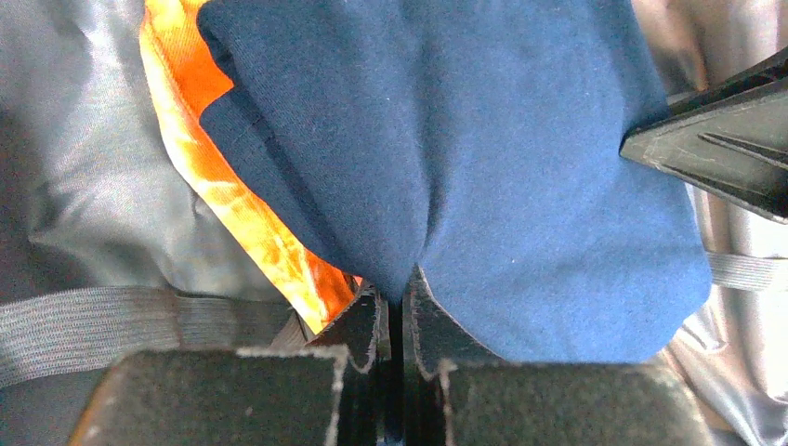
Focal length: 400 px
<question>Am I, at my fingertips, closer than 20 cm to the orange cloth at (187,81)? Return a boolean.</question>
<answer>True</answer>
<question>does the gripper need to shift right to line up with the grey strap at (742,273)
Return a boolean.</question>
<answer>True</answer>
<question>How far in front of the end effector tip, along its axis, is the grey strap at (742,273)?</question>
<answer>The grey strap at (742,273) is 2.5 in ahead.</answer>
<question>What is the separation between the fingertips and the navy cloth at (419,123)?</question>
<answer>Approximately 2.2 in.</answer>
